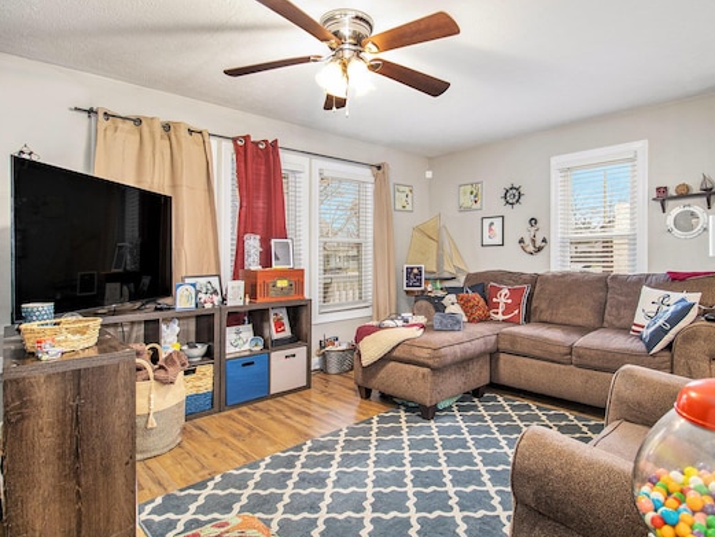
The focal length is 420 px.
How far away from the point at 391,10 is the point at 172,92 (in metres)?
1.98

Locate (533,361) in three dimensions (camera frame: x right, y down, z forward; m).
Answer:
(1.35, 0.72, 3.15)

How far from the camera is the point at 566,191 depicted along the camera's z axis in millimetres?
4052

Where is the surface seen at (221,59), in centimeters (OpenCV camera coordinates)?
(-87, -135, 279)

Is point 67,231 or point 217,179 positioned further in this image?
point 217,179

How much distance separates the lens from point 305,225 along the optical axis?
4.12m

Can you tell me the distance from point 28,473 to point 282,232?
2.58 meters

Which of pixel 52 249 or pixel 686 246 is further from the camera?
pixel 686 246

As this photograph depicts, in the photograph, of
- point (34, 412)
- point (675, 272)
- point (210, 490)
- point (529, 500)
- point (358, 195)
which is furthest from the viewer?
point (358, 195)

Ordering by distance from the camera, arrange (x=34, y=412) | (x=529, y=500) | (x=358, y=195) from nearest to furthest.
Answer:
1. (x=529, y=500)
2. (x=34, y=412)
3. (x=358, y=195)

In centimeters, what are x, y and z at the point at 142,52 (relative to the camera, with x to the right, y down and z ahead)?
(-133, -134, 272)

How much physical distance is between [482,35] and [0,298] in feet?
10.8

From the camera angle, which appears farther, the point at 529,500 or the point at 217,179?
the point at 217,179

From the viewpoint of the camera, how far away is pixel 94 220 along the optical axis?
2333 millimetres

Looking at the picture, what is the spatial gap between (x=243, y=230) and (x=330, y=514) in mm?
2387

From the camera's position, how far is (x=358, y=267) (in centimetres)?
462

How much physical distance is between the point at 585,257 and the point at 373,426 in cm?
265

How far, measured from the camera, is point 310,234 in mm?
4171

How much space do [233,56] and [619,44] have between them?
2371mm

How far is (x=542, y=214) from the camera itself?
4.19 m

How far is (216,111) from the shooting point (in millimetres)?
3598

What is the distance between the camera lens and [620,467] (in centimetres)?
93

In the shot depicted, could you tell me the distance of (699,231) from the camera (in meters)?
3.22
